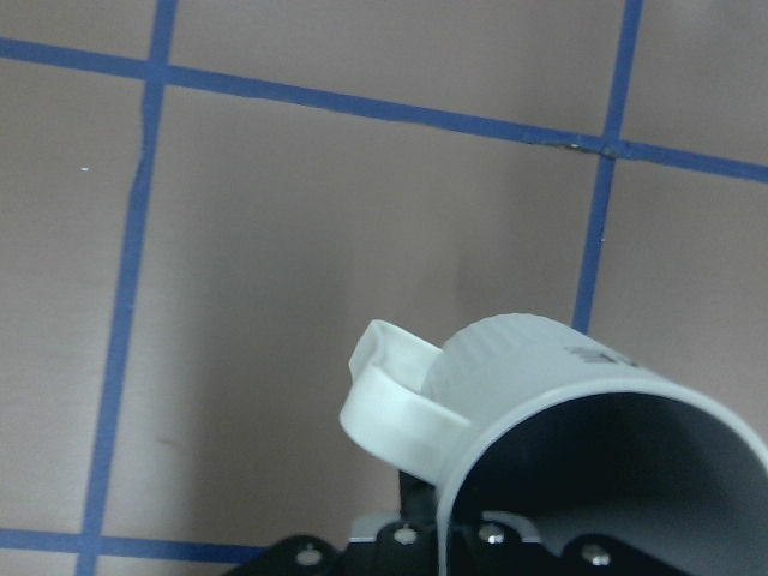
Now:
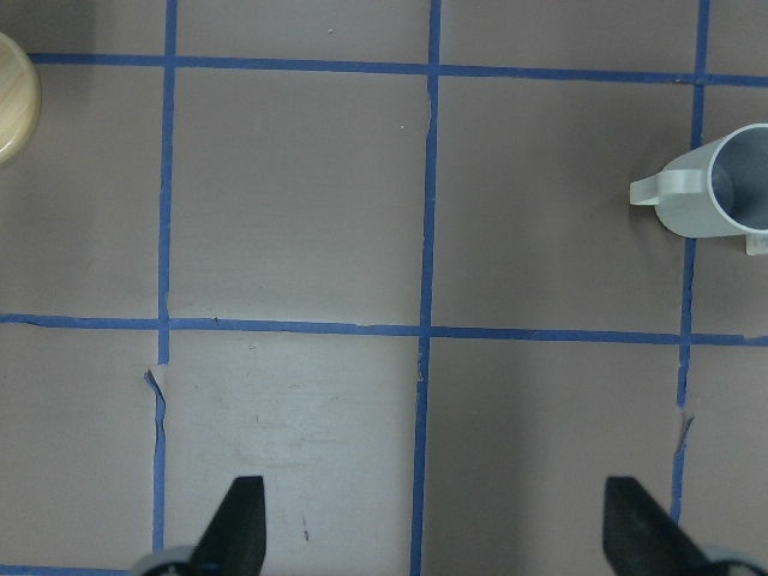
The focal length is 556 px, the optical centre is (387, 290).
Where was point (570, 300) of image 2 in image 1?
[362, 499]
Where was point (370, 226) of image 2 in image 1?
[4, 344]
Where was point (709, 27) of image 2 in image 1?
[632, 64]
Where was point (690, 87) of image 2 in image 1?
[592, 158]
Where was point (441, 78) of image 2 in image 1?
[166, 89]
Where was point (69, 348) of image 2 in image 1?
out of view
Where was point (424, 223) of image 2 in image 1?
[109, 348]
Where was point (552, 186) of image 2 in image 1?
[349, 302]
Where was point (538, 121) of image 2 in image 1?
[333, 187]
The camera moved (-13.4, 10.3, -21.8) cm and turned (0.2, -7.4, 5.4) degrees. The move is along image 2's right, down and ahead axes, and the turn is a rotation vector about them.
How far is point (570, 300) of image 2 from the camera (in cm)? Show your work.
In image 1: (362, 499)
Lens distortion: small
Corrected for the turn = (362, 499) rotated by (-0.2, 7.4, -5.4) degrees = (454, 500)
Shift in y = 500 − 300 = 200 px
Pixels from centre = 500 − 290 = 210 px
Depth = (focal length × move down − pixels from centre × move ahead) ÷ shift = (556 × 10.3 − 210 × (-21.8)) ÷ 200 = (5726.8 − (-4578)) ÷ 200 = 10304.8 ÷ 200 = 51.5 cm
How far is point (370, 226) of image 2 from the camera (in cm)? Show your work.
In image 1: (4, 344)
Lens distortion: small
Corrected for the turn = (4, 344) rotated by (-0.2, 7.4, -5.4) degrees = (108, 372)
Shift in x = 108 − 370 = -262 px
Pixels from centre = 108 − 387 = -279 px
Depth = (focal length × move right − pixels from centre × move ahead) ÷ shift = (556 × (-13.4) − (-279) × (-21.8)) ÷ (-262) = (-7450.4 − 6082.2) ÷ (-262) = -13532.6 ÷ (-262) = 51.7 cm
